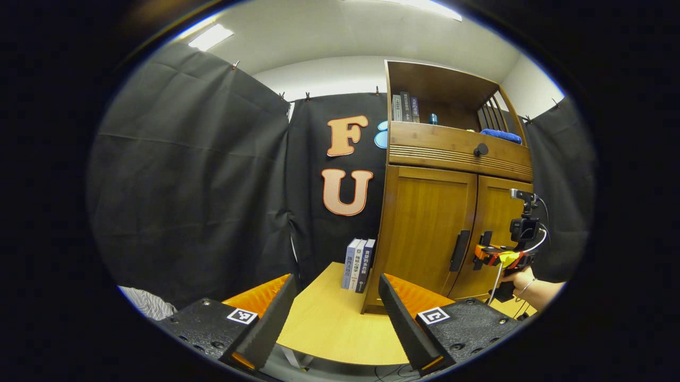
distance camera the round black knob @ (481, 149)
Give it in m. about 0.339 meters
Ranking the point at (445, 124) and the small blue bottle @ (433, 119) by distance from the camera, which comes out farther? the point at (445, 124)
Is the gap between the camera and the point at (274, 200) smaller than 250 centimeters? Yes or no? yes
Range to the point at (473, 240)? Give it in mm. about 371 millimeters
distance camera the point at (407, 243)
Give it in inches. about 16.9 inches
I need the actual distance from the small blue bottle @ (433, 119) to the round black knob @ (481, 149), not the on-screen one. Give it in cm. about 37.5 centimeters
